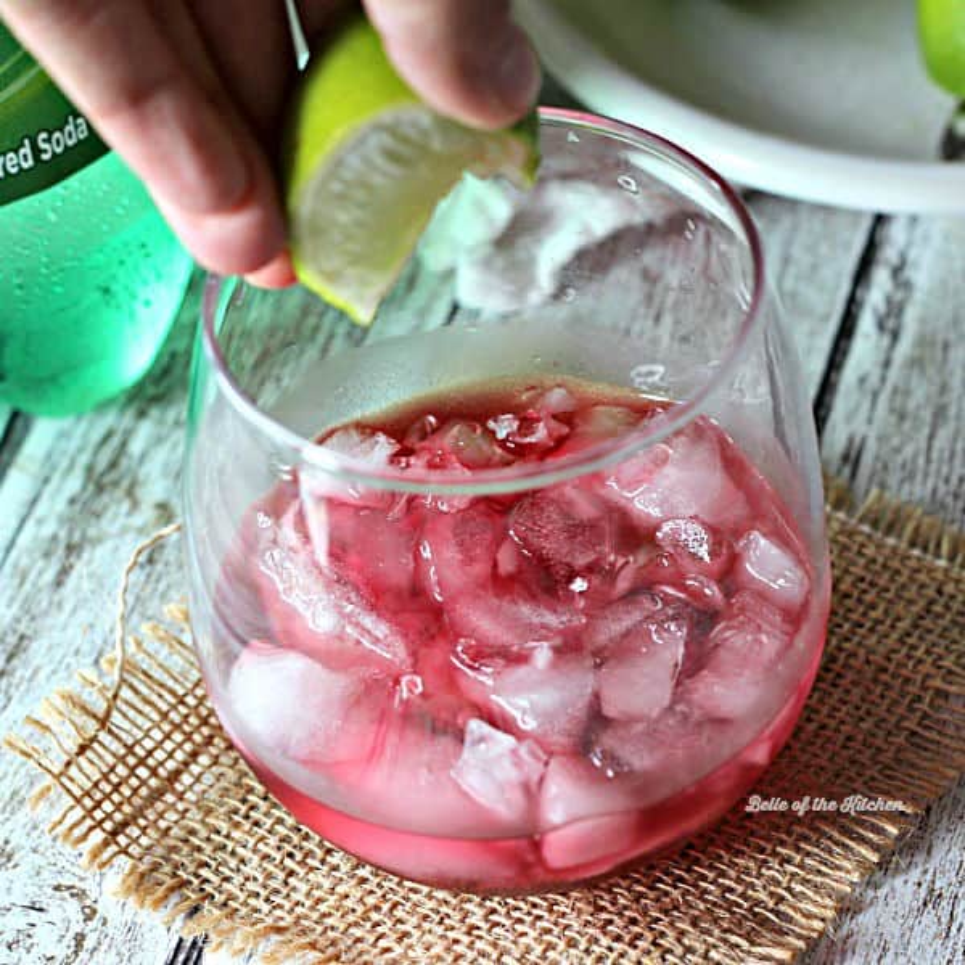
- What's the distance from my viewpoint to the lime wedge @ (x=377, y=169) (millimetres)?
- That's 304 mm.
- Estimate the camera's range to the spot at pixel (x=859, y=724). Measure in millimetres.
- Roughly 375 mm.
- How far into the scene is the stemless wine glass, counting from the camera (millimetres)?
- Roughly 335 mm.
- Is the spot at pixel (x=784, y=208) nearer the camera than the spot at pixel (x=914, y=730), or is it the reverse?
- The spot at pixel (x=914, y=730) is closer to the camera.
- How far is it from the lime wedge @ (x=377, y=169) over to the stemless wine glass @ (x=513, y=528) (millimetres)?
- I get 62 mm.
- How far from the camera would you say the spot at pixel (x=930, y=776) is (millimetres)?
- That's 367 mm.
